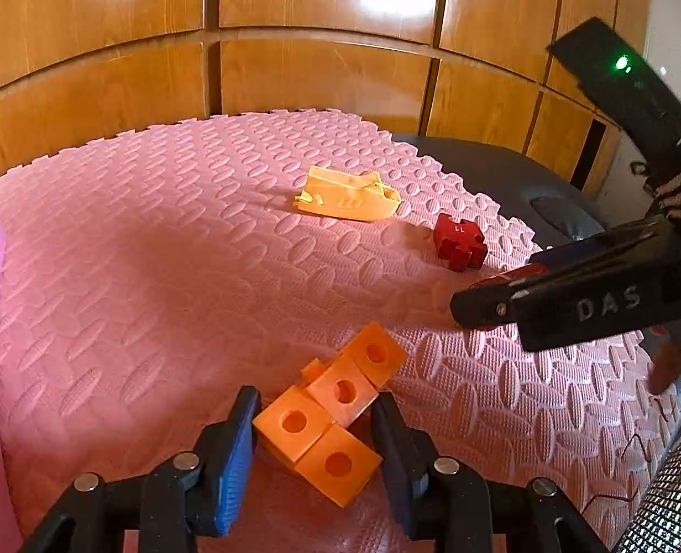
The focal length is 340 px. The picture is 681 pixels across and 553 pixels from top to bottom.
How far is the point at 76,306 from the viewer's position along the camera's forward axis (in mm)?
142

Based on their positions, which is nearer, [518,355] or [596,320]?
[596,320]

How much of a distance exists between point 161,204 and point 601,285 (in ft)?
0.868

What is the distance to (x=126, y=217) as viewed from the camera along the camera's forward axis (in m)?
0.210

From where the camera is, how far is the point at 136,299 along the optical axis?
0.153 m

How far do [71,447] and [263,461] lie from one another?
0.079 m

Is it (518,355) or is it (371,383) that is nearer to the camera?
(371,383)

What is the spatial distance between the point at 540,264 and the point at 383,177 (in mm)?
168

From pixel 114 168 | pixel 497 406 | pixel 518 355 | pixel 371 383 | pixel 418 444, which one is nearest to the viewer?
pixel 418 444

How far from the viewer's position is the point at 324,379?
4.13 inches

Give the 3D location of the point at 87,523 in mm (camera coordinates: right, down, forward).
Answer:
(-51, 50, 40)

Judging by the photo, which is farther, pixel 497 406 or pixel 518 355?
pixel 518 355

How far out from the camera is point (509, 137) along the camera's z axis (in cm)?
69.3

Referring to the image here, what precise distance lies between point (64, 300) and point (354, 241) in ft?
0.592

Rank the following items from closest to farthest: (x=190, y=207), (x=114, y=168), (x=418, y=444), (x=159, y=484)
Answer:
1. (x=159, y=484)
2. (x=418, y=444)
3. (x=190, y=207)
4. (x=114, y=168)

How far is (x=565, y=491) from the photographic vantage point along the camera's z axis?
10.0 cm

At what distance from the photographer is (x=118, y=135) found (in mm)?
360

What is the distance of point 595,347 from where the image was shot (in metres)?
0.171

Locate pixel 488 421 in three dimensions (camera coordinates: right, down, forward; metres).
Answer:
(0.065, 0.061, 0.127)

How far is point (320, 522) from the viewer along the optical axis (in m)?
0.089

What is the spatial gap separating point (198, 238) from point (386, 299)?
120mm

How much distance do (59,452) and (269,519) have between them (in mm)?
88

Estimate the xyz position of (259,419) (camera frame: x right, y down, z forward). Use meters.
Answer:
(-0.024, 0.043, 0.093)
